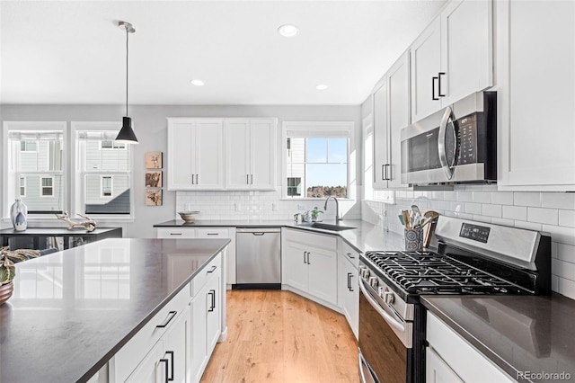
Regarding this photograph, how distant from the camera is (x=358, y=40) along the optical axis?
8.81 feet

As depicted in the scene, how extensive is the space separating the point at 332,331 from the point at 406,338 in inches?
69.1

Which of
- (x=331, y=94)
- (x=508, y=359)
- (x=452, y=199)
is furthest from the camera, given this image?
(x=331, y=94)

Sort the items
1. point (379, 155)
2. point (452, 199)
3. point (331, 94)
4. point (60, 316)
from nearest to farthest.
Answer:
point (60, 316)
point (452, 199)
point (379, 155)
point (331, 94)

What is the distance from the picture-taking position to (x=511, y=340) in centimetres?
92

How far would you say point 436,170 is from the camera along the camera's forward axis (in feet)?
5.57

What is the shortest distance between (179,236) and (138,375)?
123 inches

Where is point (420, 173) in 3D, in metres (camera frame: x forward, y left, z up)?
(1.90, -0.78, 0.10)

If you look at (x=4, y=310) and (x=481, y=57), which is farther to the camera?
(x=481, y=57)

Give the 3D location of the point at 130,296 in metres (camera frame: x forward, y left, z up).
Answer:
(1.30, 0.63, -0.42)

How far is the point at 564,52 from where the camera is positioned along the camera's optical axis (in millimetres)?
972

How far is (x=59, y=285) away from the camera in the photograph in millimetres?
1420

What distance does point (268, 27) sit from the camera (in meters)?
2.46

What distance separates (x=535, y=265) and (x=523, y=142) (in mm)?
554

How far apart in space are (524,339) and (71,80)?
452 centimetres

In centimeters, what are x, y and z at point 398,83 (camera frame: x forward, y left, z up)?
(238, -81, 79)

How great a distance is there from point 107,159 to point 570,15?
5208mm

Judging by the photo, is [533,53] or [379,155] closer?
[533,53]

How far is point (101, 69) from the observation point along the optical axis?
11.0 feet

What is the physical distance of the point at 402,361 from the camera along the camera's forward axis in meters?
1.38

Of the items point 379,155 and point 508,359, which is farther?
point 379,155

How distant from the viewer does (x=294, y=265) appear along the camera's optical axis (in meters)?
4.02

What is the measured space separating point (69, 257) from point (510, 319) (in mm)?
2260
